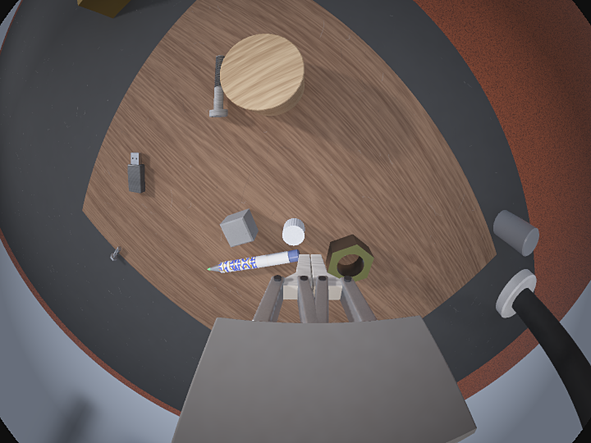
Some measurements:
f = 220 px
What depth would a depth sensor at the camera report for the point at (x=465, y=64)? Answer in a sentence.
From where the picture was taken, the point at (x=465, y=64) is about 0.127 m away.
How do the point at (x=158, y=77) and the plug at (x=136, y=174) compare, which is closer to the camera? Answer in a sentence.
Between the point at (x=158, y=77) and the plug at (x=136, y=174), the one that comes first in depth is the point at (x=158, y=77).
depth check: the bolt at (x=218, y=92) vs the nut at (x=349, y=248), which is farther
Answer in a sentence.
Of the bolt at (x=218, y=92) and the nut at (x=349, y=248), the one sitting further away is the nut.
Give me the range from the camera to the cylinder at (x=263, y=75). Answer in a sentence.
The camera depth at the cylinder at (x=263, y=75) is 0.112 m.
distance from camera to the cap at (x=293, y=231)? Answer in a sentence.
From the viewpoint of this photo, the cap at (x=293, y=231) is 0.183 m away.
Estimate the distance between the camera and the cube at (x=240, y=228). Answer in a sentence.
The camera is separated from the cube at (x=240, y=228) by 0.177 m.
I want to know how far the marker at (x=257, y=262) is from the nut at (x=349, y=248). Answer in a sentence.
From the marker at (x=257, y=262) to the nut at (x=349, y=248) it is 0.086 m.
